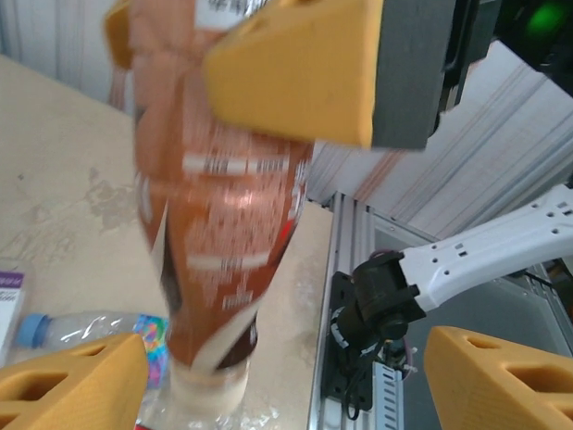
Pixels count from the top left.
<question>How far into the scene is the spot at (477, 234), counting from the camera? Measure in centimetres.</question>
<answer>That's 41 centimetres.</answer>
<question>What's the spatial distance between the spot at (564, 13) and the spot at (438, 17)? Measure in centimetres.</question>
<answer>Looks like 14 centimetres.</answer>
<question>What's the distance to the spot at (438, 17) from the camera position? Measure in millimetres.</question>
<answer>I'd estimate 85 millimetres.</answer>
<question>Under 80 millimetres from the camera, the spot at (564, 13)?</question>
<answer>no</answer>
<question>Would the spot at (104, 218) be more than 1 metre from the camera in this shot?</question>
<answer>no</answer>
